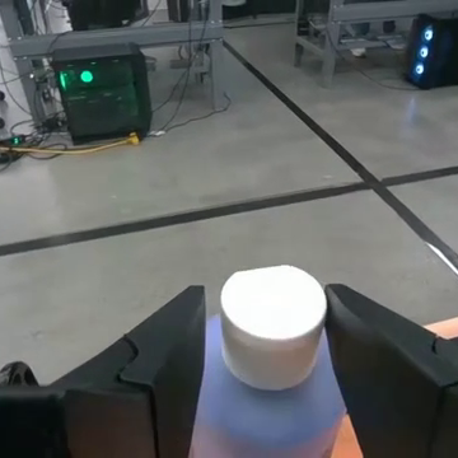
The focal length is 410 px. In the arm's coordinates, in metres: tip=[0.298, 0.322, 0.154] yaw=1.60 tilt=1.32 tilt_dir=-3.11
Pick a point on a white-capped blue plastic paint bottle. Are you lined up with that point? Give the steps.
White-capped blue plastic paint bottle: pixel (271, 350)
Where the gripper would land, going straight down: (270, 304)
Error right in the picture ≈ -0.002 m
Error up in the picture ≈ -0.018 m
Picture right, in the arm's axes = (cos(yaw), sin(yaw)) = (cos(1.60), sin(1.60)) = (-0.029, 1.000)
Picture up, in the arm's axes = (-sin(yaw), cos(yaw)) = (-1.000, -0.029)
Move = error right × picture right + error up × picture up = -0.002 × (-0.029, 1.000) + (-0.018) × (-1.000, -0.029) = (0.018, -0.001) m
New position = tip + move = (0.298, 0.322) + (0.018, -0.001) = (0.316, 0.321) m
Distance to move = √(0.018² + (-0.001)²) = 0.018 m
Lined up (within 0.02 m)? 0.018 < 0.02, so yes
